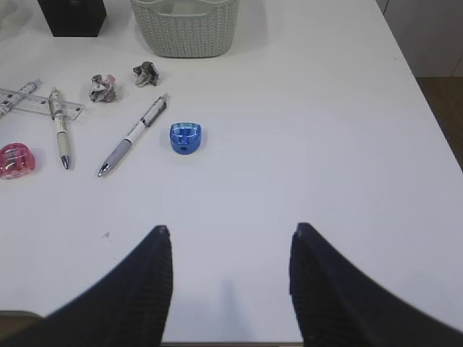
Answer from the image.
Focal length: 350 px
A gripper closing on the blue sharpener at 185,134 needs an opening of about 3.6 cm.
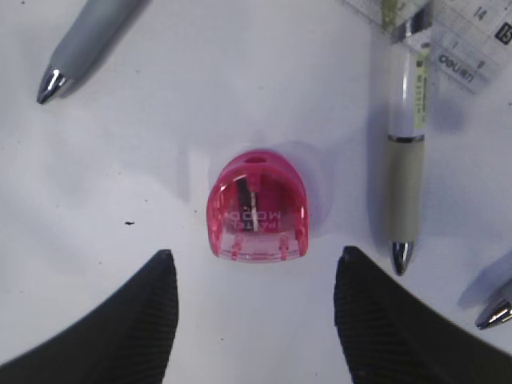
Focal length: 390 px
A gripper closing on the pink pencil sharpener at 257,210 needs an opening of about 3.5 cm.
